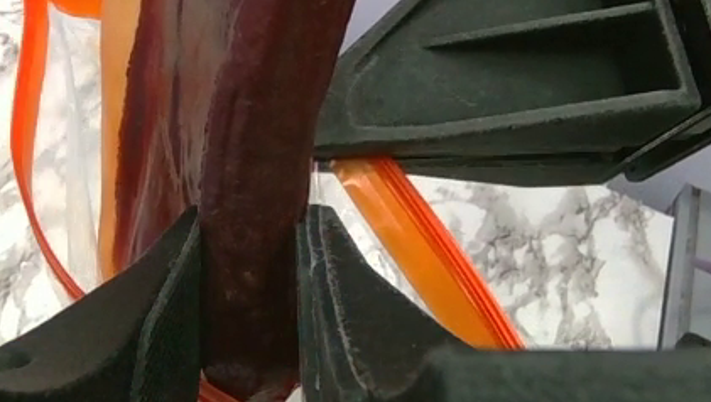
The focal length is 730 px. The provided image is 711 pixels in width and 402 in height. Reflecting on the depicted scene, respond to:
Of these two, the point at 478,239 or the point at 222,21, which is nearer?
the point at 222,21

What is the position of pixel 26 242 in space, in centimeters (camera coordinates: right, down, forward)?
(-22.2, 2.8, 48.0)

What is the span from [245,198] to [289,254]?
1.4 cm

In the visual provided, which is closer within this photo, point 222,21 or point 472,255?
point 222,21

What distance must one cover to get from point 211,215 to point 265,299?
18 millimetres

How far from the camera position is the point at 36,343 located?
0.079 m

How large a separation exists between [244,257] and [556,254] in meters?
0.533

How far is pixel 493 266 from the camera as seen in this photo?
59.2 cm

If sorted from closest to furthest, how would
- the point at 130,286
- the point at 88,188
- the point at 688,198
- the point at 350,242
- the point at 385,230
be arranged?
the point at 130,286 < the point at 350,242 < the point at 385,230 < the point at 88,188 < the point at 688,198

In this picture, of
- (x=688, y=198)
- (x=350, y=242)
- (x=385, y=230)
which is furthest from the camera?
(x=688, y=198)

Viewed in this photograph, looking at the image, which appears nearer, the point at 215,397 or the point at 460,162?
the point at 215,397

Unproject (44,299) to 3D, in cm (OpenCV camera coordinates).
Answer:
(-19.6, 6.2, 45.2)

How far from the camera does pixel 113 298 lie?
9.4 centimetres

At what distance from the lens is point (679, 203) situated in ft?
2.380

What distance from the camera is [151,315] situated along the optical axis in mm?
89

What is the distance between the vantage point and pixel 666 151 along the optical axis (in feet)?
0.563

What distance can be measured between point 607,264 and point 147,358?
601mm

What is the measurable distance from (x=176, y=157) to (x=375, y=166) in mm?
41

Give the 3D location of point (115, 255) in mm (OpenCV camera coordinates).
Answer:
(-61, 14, 183)

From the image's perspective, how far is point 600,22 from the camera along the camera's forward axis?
0.513 feet

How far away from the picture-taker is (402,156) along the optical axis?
155 mm

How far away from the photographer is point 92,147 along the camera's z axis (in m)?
0.562

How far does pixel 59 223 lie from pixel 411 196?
41.0cm
